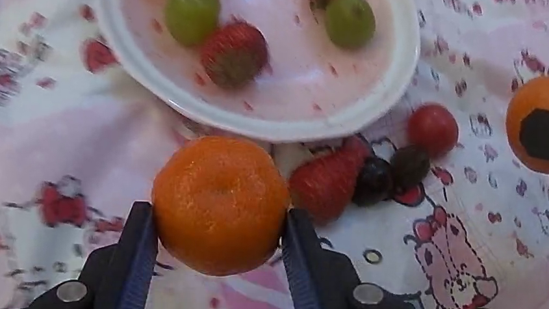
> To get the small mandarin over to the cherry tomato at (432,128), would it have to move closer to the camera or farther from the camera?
Farther
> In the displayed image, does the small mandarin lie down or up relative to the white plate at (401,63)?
Down
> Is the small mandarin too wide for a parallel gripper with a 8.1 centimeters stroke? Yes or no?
No
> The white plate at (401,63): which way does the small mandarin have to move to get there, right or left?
Right
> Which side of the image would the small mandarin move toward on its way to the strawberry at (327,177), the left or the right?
Right
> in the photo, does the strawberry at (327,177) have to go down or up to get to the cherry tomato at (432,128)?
Up
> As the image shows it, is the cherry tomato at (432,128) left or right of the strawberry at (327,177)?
Right
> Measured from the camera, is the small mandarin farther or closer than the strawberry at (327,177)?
Closer
